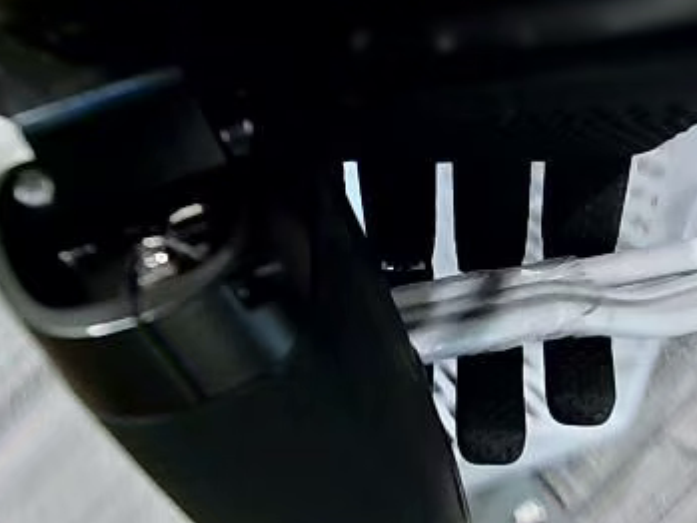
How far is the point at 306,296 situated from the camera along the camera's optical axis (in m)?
0.056

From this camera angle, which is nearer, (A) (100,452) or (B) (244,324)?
(B) (244,324)

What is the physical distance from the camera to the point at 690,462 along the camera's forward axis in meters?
0.527

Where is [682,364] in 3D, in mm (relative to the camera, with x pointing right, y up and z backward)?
(339, -101, -561)

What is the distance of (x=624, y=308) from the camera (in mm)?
103

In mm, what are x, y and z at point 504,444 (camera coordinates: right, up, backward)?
(35, -41, -129)

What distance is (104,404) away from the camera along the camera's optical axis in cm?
5.8

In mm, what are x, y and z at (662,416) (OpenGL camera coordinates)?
(315, -153, -550)

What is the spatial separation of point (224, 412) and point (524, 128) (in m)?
0.042

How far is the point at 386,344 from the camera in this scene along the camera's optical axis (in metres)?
0.065

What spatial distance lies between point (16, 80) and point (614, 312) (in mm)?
90

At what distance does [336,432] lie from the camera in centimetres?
6.2

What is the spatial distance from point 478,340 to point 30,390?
84.7 centimetres

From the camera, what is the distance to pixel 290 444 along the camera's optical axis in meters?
0.061

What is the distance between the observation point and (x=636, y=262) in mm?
106

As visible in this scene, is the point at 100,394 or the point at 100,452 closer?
the point at 100,394

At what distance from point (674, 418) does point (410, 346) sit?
590 millimetres

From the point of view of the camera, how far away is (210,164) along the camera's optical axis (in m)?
0.059

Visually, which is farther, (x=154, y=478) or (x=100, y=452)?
(x=100, y=452)

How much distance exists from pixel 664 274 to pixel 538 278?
0.080 ft

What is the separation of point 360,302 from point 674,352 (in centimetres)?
61.1
